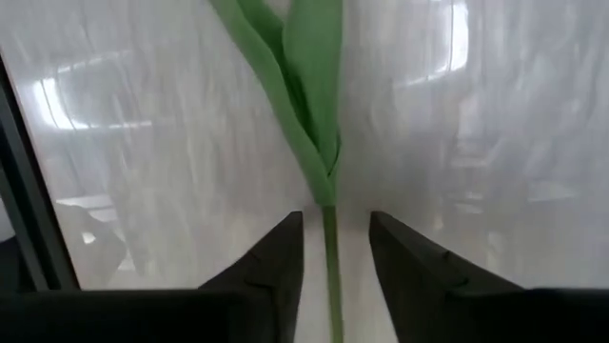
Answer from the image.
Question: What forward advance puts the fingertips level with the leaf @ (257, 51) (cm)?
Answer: Roughly 0.7 centimetres

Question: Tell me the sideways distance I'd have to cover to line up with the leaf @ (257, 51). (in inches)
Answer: 1.0 inches to the left

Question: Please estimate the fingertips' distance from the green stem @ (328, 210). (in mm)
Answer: Roughly 6 millimetres

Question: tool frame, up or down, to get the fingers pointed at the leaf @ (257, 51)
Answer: Up

